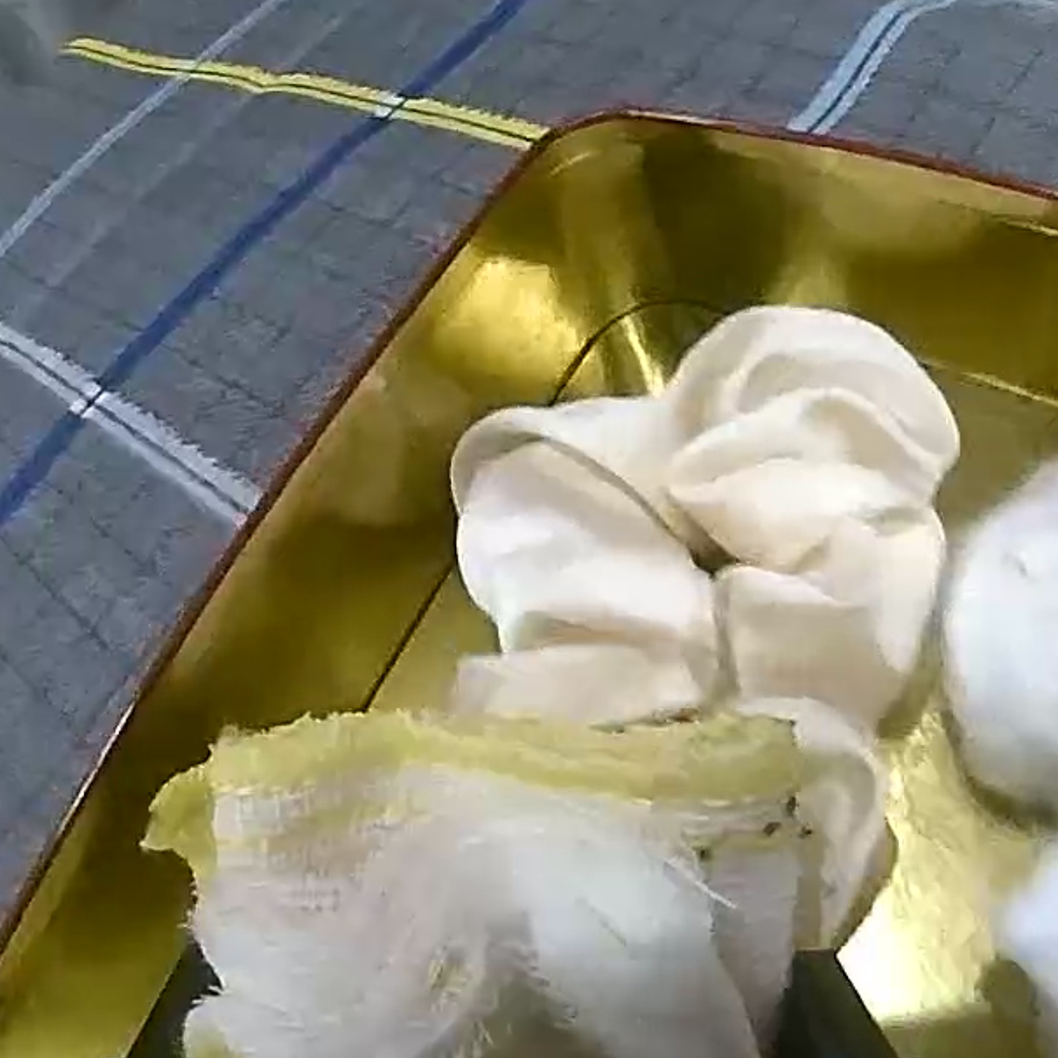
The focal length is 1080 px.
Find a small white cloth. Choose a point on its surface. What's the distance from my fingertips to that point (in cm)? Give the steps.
Where the fingertips would meet: pixel (516, 989), depth ≈ 12.9 cm
Small white cloth: pixel (789, 455), depth ≈ 13.6 cm
Ahead = object depth − fingertip depth = 13.6 − 12.9 = 0.7 cm
Right of the fingertips ≈ 3.6 cm
Down from the fingertips ≈ -6.7 cm
Distance = √(ahead² + right² + down²) = √(0.7² + 3.6² + (-6.7)²) = 7.6 cm
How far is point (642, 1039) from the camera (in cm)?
9.7
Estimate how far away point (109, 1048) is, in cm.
14.8
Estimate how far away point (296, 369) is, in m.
0.218
